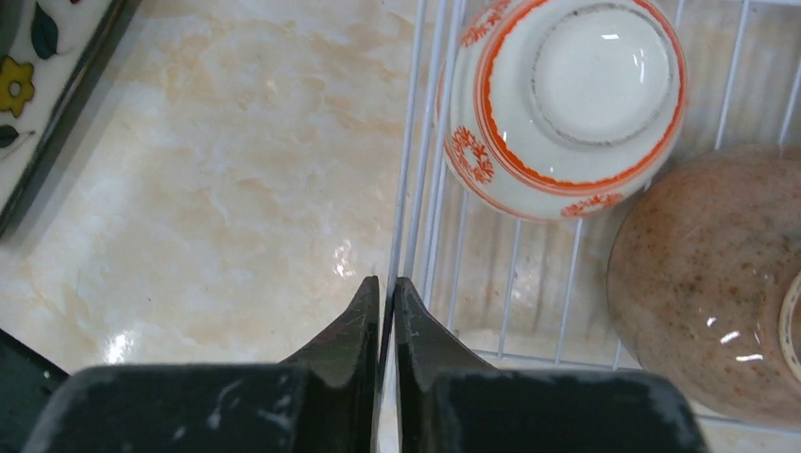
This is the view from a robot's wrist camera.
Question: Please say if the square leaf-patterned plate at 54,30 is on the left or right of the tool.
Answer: left

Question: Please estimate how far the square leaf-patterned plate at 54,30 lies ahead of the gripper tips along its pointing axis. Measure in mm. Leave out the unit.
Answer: 155

